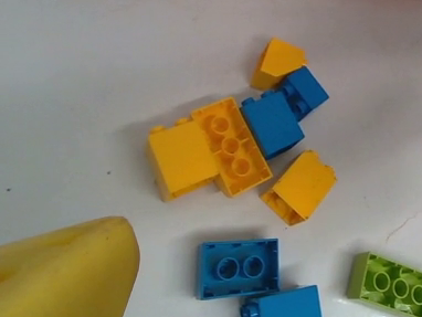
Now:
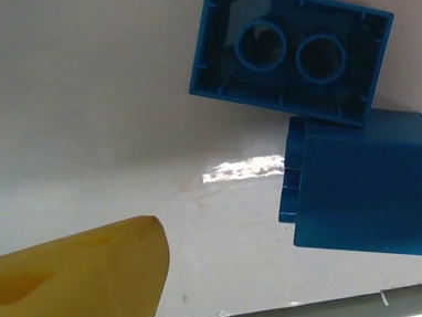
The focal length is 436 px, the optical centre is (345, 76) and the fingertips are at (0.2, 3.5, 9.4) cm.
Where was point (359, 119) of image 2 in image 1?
[276, 287]
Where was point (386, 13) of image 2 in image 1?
[275, 239]
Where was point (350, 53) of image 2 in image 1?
[265, 260]
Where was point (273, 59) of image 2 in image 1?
[234, 273]
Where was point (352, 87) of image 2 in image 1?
[269, 274]
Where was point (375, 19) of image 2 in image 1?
[271, 242]
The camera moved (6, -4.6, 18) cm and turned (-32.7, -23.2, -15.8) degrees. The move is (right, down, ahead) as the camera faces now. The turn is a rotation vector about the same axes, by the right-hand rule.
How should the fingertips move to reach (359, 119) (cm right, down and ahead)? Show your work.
Match in image 1: (276, 287)
Lens distortion: small
Without the rotation = (276, 287) rotated by (32.7, 23.2, 15.8) degrees = (439, 24)
Shift in y = 24 - 119 = -95 px
Pixels from centre = 24 - 76 = -52 px
Depth = (focal length · move down - pixels from centre · move ahead) / shift = (436 · (-4.6) - (-52) · 18) / (-95) = (-2005.6 - (-936)) / (-95) = -1069.6 / (-95) = 11.3 cm
Right of the camera = (x - centre x) · depth / focal length = (359 - 345) · 11.3 / 436 = 0.4 cm
Down from the camera = (y - centre y) · depth / focal length = (119 - 76) · 11.3 / 436 = 1.1 cm
Offset = (right, down, depth) - fingertips = (0.4, 1.1, 11.3) - (0.2, 3.5, 9.4) = (0.2, -2.4, 1.9) cm
Between the fingers? no
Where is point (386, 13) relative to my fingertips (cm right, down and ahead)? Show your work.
Match in image 1: (275, 239)
Lens distortion: small
Without the rotation = (275, 239) rotated by (32.7, 23.2, 15.8) degrees = (450, -18)
Shift in x = 450 - 386 = 64 px
Pixels from centre = 450 - 345 = 105 px
Depth = (focal length · move right - pixels from centre · move ahead) / shift = (436 · 6 - 105 · 18) / 64 = (2616 - 1890) / 64 = 726 / 64 = 11.3 cm
Right of the camera = (x - centre x) · depth / focal length = (386 - 345) · 11.3 / 436 = 1.1 cm
Down from the camera = (y - centre y) · depth / focal length = (13 - 76) · 11.3 / 436 = -1.6 cm
Offset = (right, down, depth) - fingertips = (1.1, -1.6, 11.3) - (0.2, 3.5, 9.4) = (0.9, -5.1, 1.9) cm
Between the fingers? no
